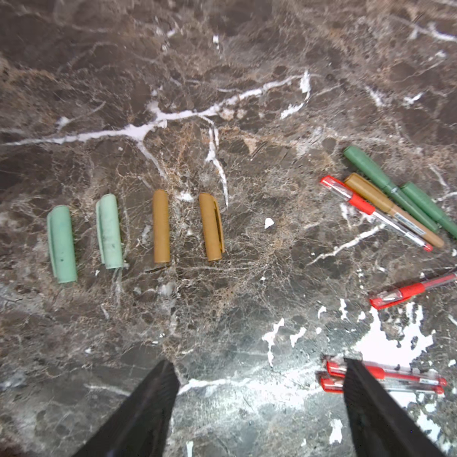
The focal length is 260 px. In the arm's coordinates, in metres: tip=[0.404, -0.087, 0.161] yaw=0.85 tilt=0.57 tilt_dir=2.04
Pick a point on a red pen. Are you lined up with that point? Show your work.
Red pen: pixel (393, 297)
Spot straight below the gripper: (221, 294)
Error right in the picture ≈ 0.182 m
Error up in the picture ≈ -0.009 m
Picture right, in the arm's axes = (cos(yaw), sin(yaw)) = (cos(0.85), sin(0.85)) = (0.660, 0.751)
Picture up, in the arm's axes = (-sin(yaw), cos(yaw)) = (-0.751, 0.660)
Move = error right × picture right + error up × picture up = 0.182 × (0.660, 0.751) + (-0.009) × (-0.751, 0.660) = (0.127, 0.131) m
New position = tip + move = (0.404, -0.087) + (0.127, 0.131) = (0.531, 0.044) m
Length of the move = √(0.127² + 0.131²) = 0.182 m
Lined up (within 0.02 m)? 0.182 ≥ 0.02, so no
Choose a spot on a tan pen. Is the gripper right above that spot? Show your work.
Tan pen: pixel (355, 181)
Spot straight below the gripper: (221, 294)
Error right in the picture ≈ 0.135 m
Error up in the picture ≈ 0.105 m
Picture right, in the arm's axes = (cos(yaw), sin(yaw)) = (cos(0.85), sin(0.85)) = (0.660, 0.751)
Picture up, in the arm's axes = (-sin(yaw), cos(yaw)) = (-0.751, 0.660)
Move = error right × picture right + error up × picture up = 0.135 × (0.660, 0.751) + 0.105 × (-0.751, 0.660) = (0.010, 0.171) m
New position = tip + move = (0.404, -0.087) + (0.010, 0.171) = (0.414, 0.084) m
Length of the move = √(0.010² + 0.171²) = 0.171 m
Lined up (within 0.02 m)? 0.171 ≥ 0.02, so no
